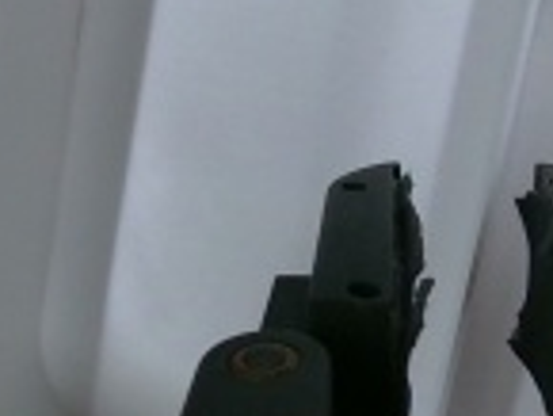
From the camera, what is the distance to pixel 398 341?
82 millimetres

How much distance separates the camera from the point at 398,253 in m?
0.093

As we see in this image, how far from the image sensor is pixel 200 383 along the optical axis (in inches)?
2.85

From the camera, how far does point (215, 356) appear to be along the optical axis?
0.249ft

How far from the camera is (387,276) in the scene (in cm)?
8.4

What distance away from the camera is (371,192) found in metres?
0.105
